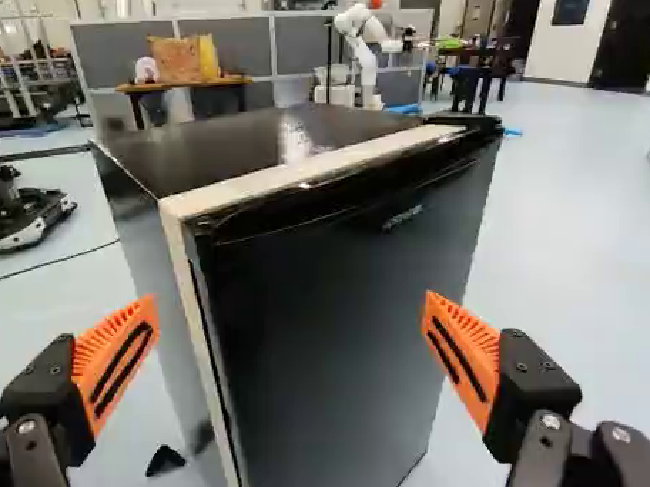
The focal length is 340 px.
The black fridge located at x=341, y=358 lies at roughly 40.5 centimetres from the camera.
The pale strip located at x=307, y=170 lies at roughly 33.3 centimetres from the camera.
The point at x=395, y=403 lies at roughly 59.6 centimetres from the camera.
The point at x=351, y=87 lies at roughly 280.3 centimetres from the camera.
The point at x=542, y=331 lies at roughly 131.2 centimetres from the camera.
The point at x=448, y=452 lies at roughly 90.7 centimetres from the camera.
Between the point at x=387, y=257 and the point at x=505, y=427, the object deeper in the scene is the point at x=387, y=257.
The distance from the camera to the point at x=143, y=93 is 247.9 centimetres.
